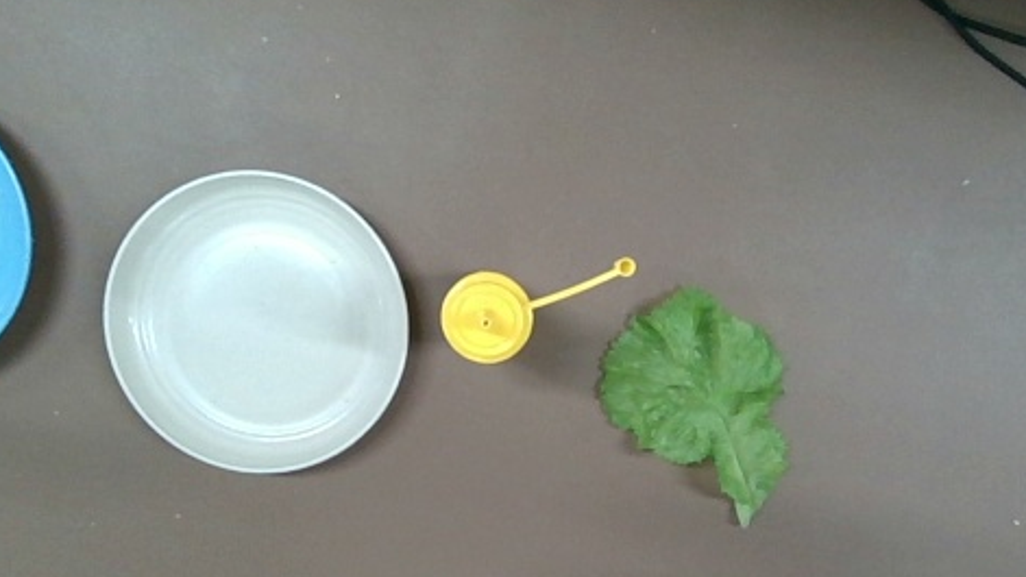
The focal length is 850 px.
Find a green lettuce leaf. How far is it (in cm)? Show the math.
Pixel: (691, 375)
Edges: (625, 329), (788, 454)
Apparent size = sqrt((788 - 625)**2 + (454 - 329)**2) = 205 px
True size ~ 14.5 cm
Depth = focal length * true size / apparent size = 850 * 14.5 / 205 = 60.1 cm
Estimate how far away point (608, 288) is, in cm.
58.2
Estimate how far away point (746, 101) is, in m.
0.567
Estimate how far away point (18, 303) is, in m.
0.546
